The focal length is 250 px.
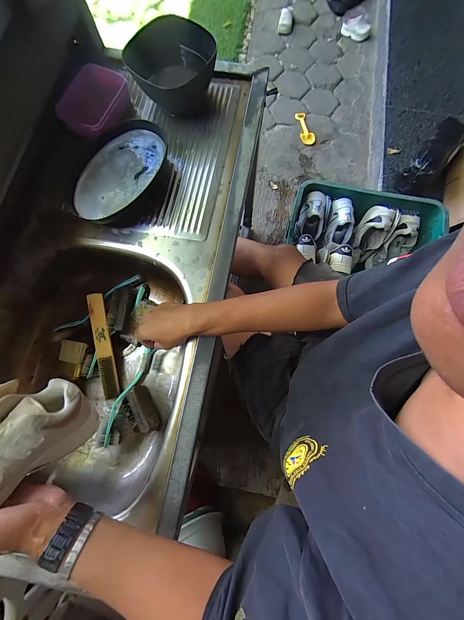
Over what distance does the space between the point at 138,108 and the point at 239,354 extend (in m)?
0.591

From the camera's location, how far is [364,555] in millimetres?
162

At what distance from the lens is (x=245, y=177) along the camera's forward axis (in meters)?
0.498

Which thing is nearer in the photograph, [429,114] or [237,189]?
[237,189]

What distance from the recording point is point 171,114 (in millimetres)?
535

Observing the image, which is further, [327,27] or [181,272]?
[327,27]

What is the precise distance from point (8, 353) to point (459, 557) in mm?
677

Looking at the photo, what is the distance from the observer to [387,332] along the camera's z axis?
30.2cm

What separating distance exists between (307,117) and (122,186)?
1.412m

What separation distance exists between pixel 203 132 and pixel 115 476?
72.1 centimetres

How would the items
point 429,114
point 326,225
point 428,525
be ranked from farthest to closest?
1. point 429,114
2. point 326,225
3. point 428,525

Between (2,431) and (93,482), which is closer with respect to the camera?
(2,431)

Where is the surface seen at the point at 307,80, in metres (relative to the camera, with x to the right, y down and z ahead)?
(0.464, -1.404, 1.505)

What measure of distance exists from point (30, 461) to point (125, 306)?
0.974 ft

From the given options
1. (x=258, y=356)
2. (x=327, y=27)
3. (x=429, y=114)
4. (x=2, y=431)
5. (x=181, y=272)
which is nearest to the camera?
(x=2, y=431)

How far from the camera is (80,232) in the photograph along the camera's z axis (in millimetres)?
481

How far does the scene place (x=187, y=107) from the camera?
51.3cm

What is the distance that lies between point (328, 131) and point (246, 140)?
49.08 inches

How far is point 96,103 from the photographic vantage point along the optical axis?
0.505 m

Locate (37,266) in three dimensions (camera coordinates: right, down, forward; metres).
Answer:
(-0.384, -0.085, 0.486)

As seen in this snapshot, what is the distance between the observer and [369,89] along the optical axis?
146.0cm

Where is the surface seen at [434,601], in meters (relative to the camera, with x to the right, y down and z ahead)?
(0.102, 0.147, 0.124)

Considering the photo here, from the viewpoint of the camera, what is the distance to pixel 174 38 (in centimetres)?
49.8
